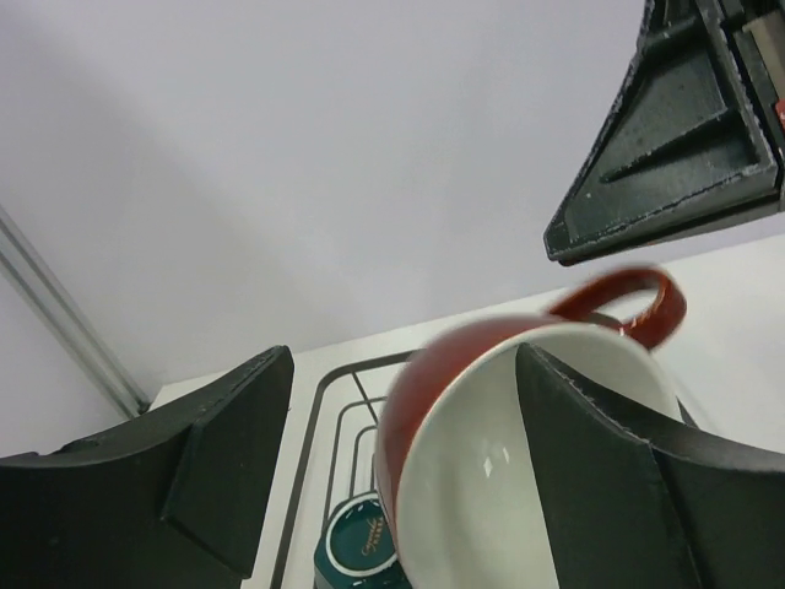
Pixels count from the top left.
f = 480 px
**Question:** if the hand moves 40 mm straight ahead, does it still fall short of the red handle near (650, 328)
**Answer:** No

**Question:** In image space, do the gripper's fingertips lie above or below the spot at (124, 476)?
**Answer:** Above

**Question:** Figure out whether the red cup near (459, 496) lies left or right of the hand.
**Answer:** Right

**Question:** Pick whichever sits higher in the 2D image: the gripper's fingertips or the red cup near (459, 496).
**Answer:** The gripper's fingertips

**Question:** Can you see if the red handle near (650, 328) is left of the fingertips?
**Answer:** No

